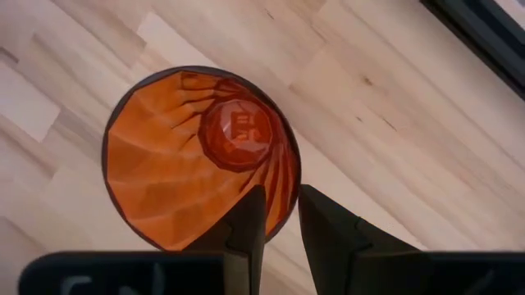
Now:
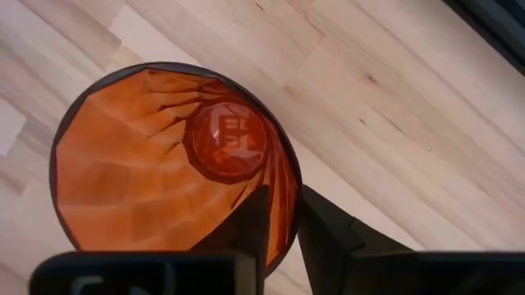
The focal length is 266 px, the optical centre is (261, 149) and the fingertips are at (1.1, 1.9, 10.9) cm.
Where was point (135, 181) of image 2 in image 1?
[161, 165]
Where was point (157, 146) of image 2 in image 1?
[178, 136]
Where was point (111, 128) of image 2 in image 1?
[147, 119]
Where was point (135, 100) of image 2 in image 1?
[166, 96]
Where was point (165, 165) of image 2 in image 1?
[183, 153]
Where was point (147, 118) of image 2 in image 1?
[172, 112]
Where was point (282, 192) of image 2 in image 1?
[285, 181]
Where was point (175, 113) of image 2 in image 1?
[193, 108]
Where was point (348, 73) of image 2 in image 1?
[347, 75]
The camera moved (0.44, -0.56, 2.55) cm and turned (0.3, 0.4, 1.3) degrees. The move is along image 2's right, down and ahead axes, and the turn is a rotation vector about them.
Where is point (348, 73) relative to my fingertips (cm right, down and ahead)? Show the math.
Same point in image 1: (347, 75)
Lens distortion: small
With the camera's turn undone = (347, 75) rotated by (-0.3, -0.4, -1.3) degrees = (343, 75)
Shift in x = 343 − 348 = -5 px, too small to triangulate
Estimated depth ≈ 19.1 cm
Right of the camera = (x − centre x) × depth ÷ focal length = (348 − 261) × 19.1 ÷ 266 = 6.2 cm
Down from the camera = (y − centre y) × depth ÷ focal length = (73 − 149) × 19.1 ÷ 266 = -5.5 cm
Offset = (right, down, depth) − fingertips = (6.2, -5.5, 19.1) − (1.1, 1.9, 10.9) = (5.1, -7.4, 8.2) cm
Between the fingers? no
